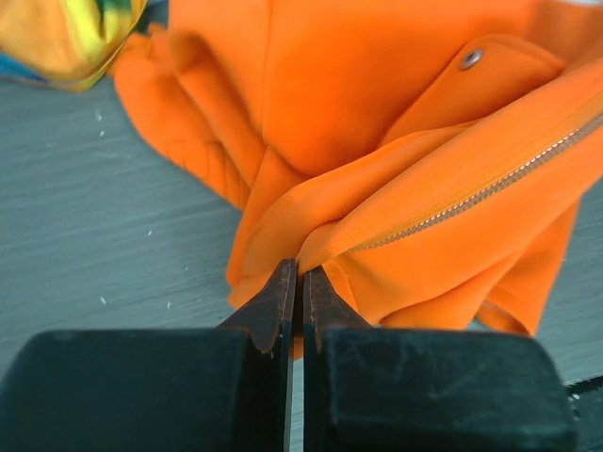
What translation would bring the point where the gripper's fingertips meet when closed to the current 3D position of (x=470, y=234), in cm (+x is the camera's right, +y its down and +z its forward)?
(7.6, -1.4, 1.1)

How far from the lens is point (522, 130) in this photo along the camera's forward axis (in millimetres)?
134

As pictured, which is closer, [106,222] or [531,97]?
[531,97]

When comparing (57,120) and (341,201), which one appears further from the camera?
(57,120)

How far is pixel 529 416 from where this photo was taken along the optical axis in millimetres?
29

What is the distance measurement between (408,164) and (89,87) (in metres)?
0.315

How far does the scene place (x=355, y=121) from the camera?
25.0cm

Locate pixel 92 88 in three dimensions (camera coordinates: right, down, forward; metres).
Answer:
(-0.191, -0.127, 0.334)

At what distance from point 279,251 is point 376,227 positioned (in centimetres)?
5.0

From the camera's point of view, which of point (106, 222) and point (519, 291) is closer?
point (519, 291)

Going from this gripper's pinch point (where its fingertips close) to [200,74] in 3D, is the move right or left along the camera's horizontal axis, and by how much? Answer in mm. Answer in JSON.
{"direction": "left", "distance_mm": 72}

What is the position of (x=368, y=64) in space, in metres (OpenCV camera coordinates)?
(0.042, -0.102, 0.229)

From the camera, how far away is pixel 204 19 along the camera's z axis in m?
0.222

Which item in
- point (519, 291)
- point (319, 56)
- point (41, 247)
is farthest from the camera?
point (41, 247)

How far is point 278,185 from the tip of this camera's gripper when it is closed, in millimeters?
132

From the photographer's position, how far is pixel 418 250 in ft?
0.539

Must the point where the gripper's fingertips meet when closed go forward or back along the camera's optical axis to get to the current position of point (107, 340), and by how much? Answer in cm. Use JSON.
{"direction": "back", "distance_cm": 11.6}

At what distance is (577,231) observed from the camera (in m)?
0.345

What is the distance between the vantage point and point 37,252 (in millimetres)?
314

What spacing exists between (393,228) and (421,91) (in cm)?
14.2

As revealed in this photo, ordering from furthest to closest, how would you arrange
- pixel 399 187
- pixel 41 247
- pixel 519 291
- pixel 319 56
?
pixel 41 247
pixel 519 291
pixel 319 56
pixel 399 187

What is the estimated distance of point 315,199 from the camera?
0.150 meters

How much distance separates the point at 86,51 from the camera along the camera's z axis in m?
0.299

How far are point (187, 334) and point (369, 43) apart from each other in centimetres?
23.0

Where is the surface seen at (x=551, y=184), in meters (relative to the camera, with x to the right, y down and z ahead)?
(0.102, -0.018, 0.148)

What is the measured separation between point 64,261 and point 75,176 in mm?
75

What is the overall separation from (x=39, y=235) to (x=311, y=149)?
0.250 m
